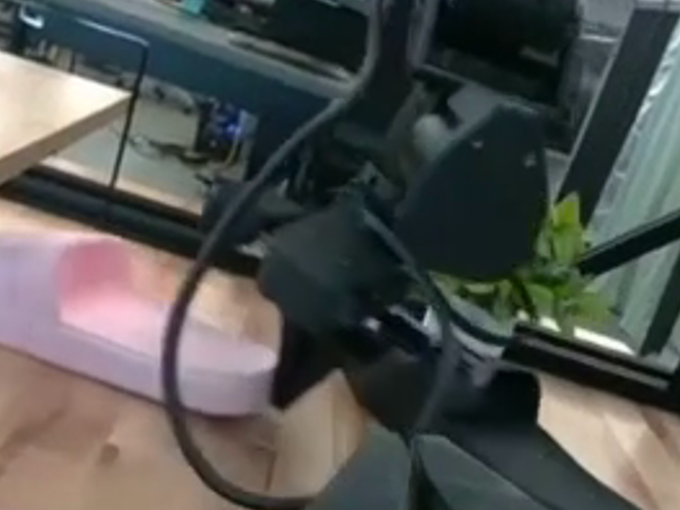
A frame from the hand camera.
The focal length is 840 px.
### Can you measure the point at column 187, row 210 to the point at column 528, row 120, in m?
roughly 0.440 m

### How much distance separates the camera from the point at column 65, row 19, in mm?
roughly 1075 mm

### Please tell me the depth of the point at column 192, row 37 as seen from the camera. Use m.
roughly 1.080 m

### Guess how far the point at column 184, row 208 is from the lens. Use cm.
roughly 73.3 cm

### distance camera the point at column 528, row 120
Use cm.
roughly 34.6 cm

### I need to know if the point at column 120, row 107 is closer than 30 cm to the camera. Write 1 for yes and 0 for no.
0

